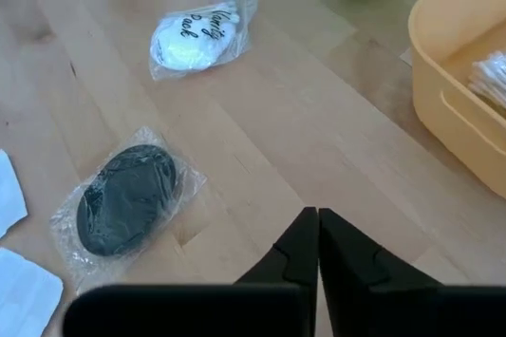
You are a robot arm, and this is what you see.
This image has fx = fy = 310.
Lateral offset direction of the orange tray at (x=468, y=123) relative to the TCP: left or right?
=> right
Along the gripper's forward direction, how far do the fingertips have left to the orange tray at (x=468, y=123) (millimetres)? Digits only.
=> 71
